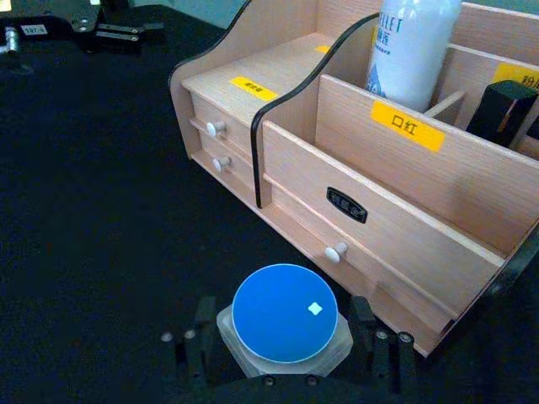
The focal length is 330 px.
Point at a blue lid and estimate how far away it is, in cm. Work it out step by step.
Pixel: (285, 311)
Edges: (232, 313), (337, 313)
Size in pixels = 337 - 232 = 105 px
Physical size ≈ 5.2 cm
Distance = focal length · physical size / size in pixels = 330 · 5.2 / 105 = 16.3 cm
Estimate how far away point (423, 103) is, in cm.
22.0
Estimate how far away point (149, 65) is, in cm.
52.2
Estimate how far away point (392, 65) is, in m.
0.206
